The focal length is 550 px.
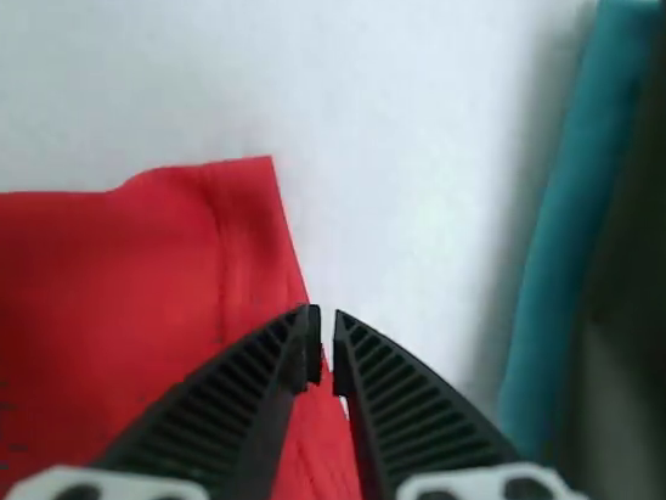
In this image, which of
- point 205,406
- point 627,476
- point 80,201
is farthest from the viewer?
point 80,201

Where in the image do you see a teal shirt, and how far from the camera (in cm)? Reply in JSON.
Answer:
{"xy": [570, 234], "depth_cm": 13.5}

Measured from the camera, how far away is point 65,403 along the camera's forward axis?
5.85 inches

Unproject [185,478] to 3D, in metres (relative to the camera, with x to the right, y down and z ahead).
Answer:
(-0.021, 0.033, 0.081)

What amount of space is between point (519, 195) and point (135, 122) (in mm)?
107

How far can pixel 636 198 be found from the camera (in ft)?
0.383

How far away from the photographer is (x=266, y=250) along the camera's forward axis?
15.2 cm

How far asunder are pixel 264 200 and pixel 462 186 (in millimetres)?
54

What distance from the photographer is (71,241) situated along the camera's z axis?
0.472ft

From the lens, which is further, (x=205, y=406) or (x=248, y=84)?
(x=248, y=84)

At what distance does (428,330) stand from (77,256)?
3.89 inches

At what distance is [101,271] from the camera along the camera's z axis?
0.479 feet

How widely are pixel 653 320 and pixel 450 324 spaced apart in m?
0.057

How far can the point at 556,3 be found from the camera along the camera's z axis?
0.135 metres

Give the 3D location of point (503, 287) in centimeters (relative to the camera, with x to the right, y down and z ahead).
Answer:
(4.9, 1.1, 15.7)

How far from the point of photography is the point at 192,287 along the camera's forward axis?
0.152 m

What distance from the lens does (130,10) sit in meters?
0.142

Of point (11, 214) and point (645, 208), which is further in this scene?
point (11, 214)
